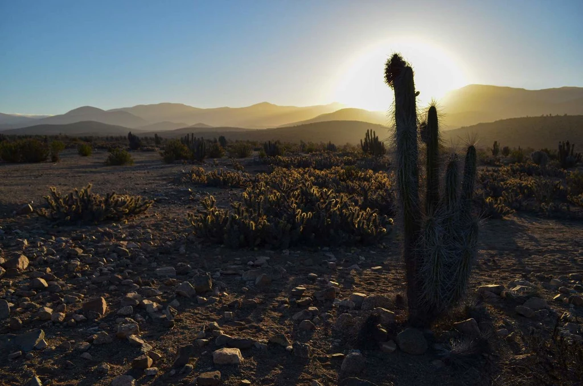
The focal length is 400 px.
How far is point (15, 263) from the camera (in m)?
4.781
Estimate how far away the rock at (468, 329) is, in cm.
343.6
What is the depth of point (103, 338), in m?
3.365
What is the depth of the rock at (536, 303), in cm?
397.9
